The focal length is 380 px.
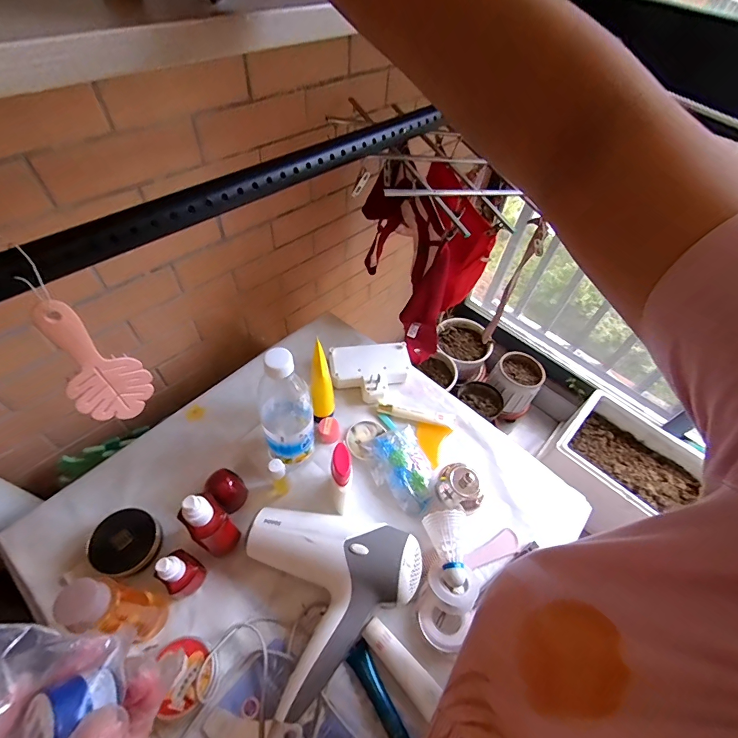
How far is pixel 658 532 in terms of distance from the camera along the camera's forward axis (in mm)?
196

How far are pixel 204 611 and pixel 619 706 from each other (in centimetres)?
44.2

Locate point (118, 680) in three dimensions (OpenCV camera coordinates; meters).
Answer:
(-0.115, 0.143, 0.175)

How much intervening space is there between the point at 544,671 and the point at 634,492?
1.346 m

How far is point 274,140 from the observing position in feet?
2.120

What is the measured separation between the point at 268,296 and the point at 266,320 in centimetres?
6.8

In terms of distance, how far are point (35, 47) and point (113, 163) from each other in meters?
0.396

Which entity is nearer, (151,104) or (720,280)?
(720,280)

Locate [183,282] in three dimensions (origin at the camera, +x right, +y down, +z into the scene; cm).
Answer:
(-33.6, -15.7, 69.3)

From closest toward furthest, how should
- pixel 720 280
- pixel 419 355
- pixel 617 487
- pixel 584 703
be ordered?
pixel 720 280
pixel 584 703
pixel 419 355
pixel 617 487

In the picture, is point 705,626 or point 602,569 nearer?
point 705,626

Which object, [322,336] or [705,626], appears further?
[322,336]

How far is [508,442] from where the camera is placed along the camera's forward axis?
0.629 m

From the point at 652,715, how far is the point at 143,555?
511 millimetres

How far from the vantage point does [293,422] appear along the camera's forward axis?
0.482m

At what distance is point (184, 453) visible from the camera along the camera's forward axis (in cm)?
57.3

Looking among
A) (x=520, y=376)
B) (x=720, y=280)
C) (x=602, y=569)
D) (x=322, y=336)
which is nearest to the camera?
(x=720, y=280)

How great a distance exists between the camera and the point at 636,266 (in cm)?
19.9

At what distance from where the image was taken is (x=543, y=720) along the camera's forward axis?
0.638ft

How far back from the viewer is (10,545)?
0.478m

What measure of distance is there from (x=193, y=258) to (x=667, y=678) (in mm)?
755

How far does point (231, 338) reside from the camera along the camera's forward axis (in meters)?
0.864

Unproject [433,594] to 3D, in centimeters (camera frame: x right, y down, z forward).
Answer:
(7.7, 27.1, 46.1)
